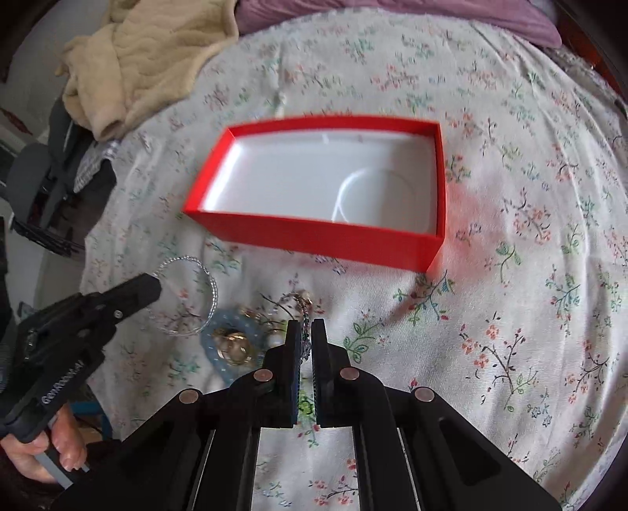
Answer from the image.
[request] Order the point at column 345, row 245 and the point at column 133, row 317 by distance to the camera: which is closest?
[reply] the point at column 345, row 245
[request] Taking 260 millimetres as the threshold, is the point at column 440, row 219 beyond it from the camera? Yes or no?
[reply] no
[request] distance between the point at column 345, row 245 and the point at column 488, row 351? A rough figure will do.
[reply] approximately 141 millimetres
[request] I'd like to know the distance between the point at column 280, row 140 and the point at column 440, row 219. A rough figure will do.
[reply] approximately 163 millimetres
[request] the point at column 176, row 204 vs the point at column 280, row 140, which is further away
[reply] the point at column 176, row 204
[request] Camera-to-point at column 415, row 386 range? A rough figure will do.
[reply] approximately 154 millimetres
